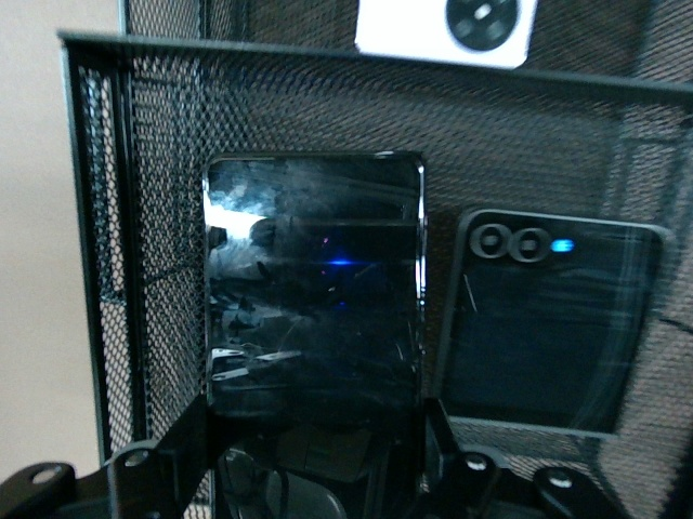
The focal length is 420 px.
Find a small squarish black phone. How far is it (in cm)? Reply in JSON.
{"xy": [547, 319], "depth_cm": 14.9}
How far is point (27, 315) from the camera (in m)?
0.317
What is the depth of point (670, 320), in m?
0.193
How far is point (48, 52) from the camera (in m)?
0.270
